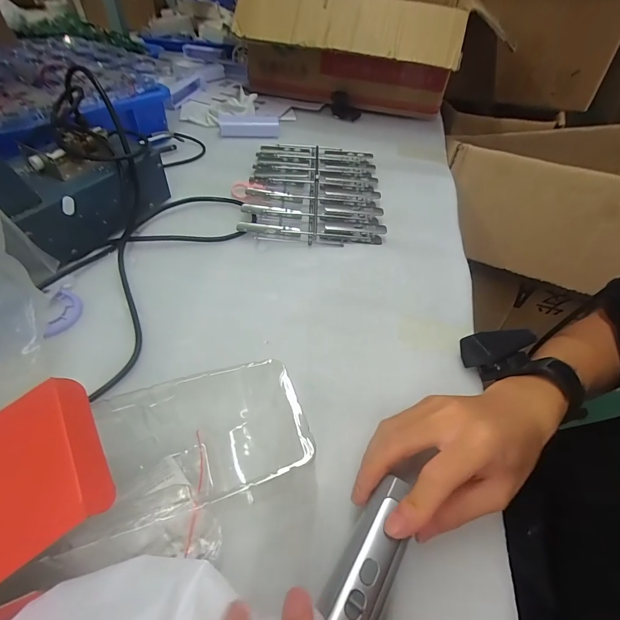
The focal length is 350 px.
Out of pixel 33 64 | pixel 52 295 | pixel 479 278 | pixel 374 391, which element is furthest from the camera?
pixel 479 278

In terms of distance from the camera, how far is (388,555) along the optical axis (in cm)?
19.7

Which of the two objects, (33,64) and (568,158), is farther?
(568,158)

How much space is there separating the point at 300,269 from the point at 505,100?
79.1 cm

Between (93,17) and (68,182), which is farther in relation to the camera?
(93,17)

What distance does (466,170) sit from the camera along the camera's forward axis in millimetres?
573

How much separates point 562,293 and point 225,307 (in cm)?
61.2

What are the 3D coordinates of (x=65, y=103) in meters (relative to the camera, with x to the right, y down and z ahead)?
(-0.301, -0.254, 0.432)

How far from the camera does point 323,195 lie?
484 mm

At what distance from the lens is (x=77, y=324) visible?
33.5 centimetres

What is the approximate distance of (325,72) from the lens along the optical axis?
2.234ft

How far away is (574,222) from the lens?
1.820 feet

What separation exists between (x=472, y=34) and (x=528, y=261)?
43.9 cm

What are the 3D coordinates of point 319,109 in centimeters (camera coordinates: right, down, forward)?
(1.9, -39.3, 68.6)

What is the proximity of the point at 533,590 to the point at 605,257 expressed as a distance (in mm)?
481

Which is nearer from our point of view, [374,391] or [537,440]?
[537,440]

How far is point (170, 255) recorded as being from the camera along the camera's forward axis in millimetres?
404

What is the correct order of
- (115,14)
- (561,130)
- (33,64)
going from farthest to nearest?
(115,14)
(561,130)
(33,64)

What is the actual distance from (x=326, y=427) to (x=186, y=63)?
0.929 metres

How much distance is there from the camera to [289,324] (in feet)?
1.153

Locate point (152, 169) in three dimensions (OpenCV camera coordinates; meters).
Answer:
(-0.192, -0.171, 0.425)

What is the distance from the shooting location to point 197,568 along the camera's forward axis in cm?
17.7

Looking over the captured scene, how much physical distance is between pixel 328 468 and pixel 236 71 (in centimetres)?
82.5
